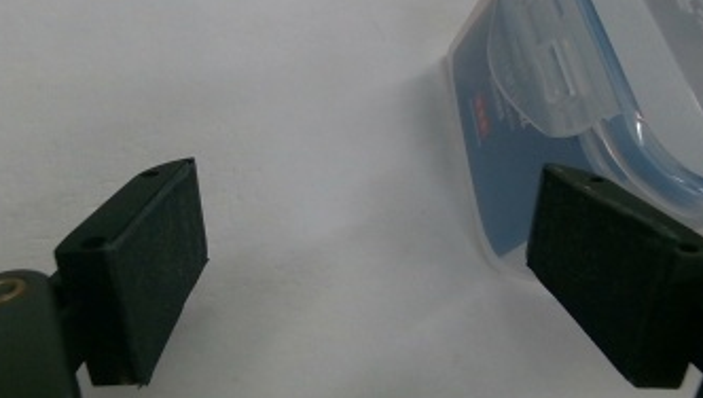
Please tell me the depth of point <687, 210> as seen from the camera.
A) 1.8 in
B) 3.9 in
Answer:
B
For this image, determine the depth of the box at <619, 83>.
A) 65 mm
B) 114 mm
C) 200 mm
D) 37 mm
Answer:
B
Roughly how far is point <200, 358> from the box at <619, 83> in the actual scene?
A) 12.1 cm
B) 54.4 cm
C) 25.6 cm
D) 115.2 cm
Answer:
A
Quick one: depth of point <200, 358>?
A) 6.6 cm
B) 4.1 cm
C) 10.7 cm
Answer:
C
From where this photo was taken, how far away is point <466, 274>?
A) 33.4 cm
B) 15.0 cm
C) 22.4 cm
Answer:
B
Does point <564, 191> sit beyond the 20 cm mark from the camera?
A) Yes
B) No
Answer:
B
